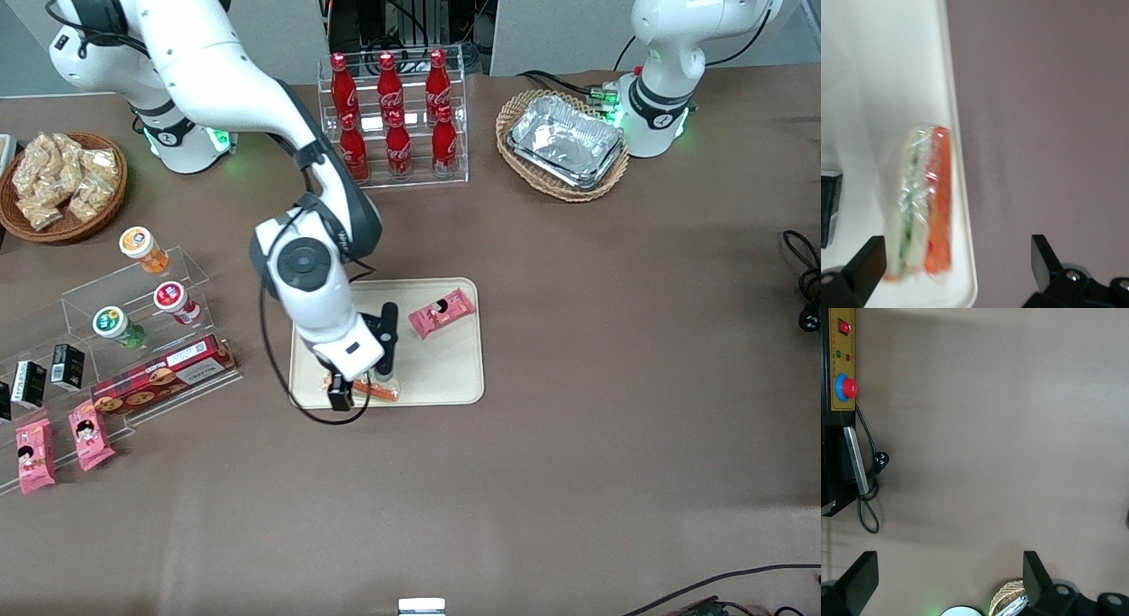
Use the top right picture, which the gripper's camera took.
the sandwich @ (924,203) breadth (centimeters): 5
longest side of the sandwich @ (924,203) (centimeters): 15
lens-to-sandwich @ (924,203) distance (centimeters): 25
